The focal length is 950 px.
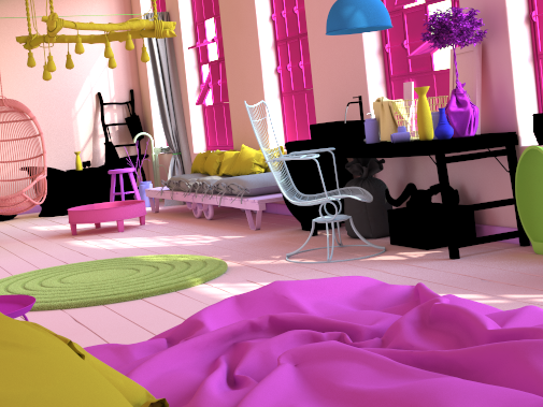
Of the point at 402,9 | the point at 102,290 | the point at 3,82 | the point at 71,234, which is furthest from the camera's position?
the point at 3,82

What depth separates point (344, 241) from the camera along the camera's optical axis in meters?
8.00

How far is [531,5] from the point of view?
677cm

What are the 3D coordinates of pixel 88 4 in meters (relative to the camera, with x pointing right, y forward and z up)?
(-2.86, 14.71, 3.11)

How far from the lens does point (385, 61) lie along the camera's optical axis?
8.66m

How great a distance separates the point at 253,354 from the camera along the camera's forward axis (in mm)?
2834

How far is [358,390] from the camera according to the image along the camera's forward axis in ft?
8.01

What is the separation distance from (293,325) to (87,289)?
145 inches

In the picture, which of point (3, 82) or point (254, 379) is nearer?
point (254, 379)

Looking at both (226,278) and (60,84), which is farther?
(60,84)

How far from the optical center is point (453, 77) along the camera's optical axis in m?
7.32

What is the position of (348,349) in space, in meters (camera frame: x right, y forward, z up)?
(0.21, 2.68, -0.40)

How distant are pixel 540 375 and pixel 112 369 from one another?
108 centimetres

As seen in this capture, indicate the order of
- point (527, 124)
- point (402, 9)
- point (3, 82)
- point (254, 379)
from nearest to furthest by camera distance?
point (254, 379)
point (527, 124)
point (402, 9)
point (3, 82)

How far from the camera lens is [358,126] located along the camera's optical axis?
785 centimetres

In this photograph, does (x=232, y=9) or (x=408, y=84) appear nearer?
(x=408, y=84)

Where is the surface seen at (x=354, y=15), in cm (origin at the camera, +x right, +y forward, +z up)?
(63, 714, 142)

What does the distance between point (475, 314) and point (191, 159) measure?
1069 centimetres

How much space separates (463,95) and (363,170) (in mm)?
1413

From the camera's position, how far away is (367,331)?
2991mm

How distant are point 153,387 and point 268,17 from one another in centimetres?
845

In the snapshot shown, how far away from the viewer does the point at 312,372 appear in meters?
2.63

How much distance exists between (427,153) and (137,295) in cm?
222
